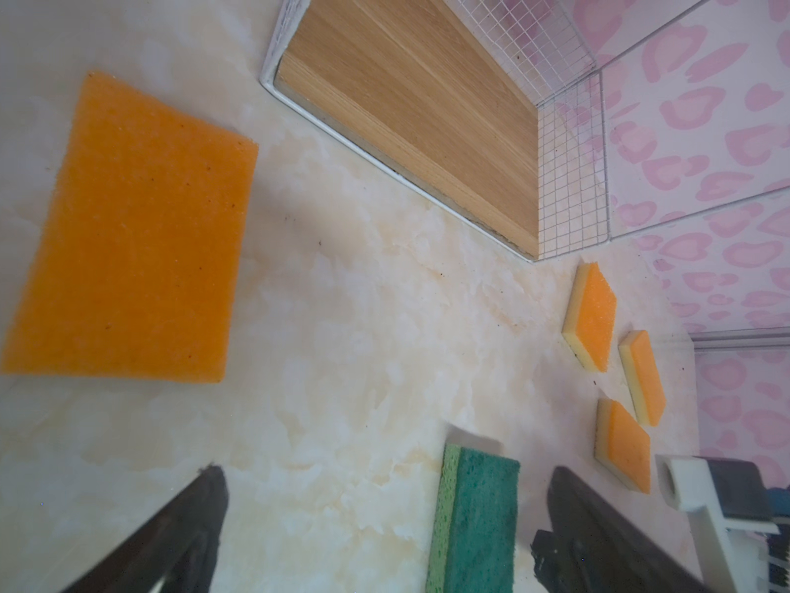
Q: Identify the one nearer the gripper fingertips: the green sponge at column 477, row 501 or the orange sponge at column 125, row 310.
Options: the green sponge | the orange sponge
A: the orange sponge
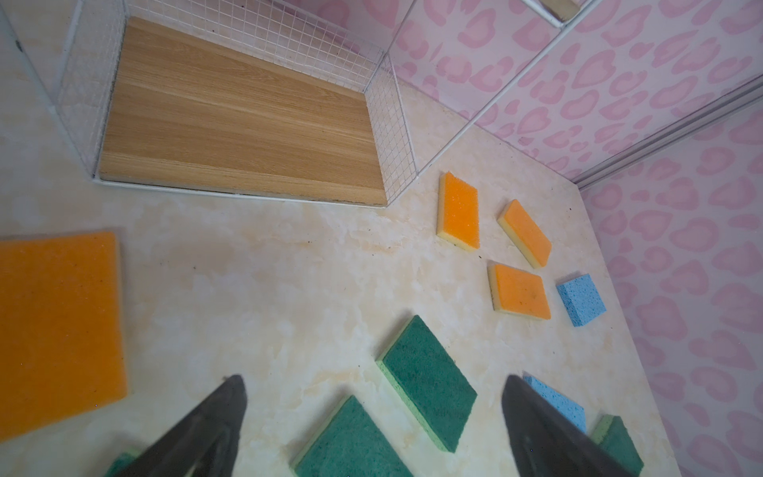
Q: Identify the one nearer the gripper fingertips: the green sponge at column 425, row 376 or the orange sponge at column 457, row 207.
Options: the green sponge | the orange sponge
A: the green sponge
